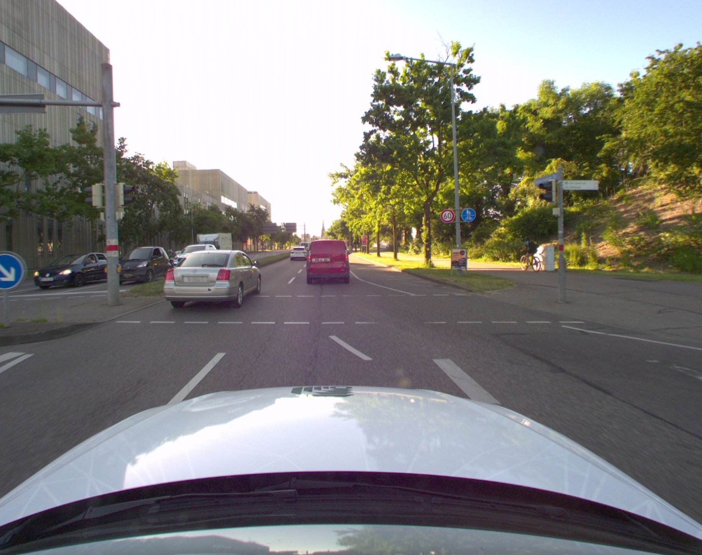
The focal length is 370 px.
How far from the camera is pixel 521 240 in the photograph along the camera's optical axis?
79.0 ft

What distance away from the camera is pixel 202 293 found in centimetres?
782

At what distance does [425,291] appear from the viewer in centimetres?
1283

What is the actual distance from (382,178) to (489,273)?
9567 millimetres

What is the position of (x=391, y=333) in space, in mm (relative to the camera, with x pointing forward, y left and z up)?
(6947, -683, -976)

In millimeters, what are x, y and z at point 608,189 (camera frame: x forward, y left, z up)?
(26363, -17095, 5908)

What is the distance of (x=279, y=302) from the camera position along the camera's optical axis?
10.3 m

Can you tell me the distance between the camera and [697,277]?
1367cm

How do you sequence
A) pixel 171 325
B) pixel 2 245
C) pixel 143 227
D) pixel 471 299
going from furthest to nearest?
pixel 143 227
pixel 2 245
pixel 471 299
pixel 171 325

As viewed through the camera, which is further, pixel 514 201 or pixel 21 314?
pixel 514 201

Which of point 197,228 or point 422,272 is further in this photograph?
point 197,228

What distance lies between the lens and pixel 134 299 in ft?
34.5

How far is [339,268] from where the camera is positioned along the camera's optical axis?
1444 cm

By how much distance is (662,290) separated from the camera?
1163 centimetres

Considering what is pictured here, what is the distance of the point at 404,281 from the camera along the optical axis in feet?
53.7

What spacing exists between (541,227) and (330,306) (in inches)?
821

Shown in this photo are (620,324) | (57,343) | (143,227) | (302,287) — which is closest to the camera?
(57,343)

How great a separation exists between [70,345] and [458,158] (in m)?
19.3

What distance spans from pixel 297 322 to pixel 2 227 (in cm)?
3498

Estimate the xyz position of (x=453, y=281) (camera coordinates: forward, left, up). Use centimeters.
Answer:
(1466, -377, -11)

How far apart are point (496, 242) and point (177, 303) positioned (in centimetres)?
2300

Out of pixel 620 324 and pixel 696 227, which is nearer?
pixel 620 324

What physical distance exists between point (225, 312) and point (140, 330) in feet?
7.22
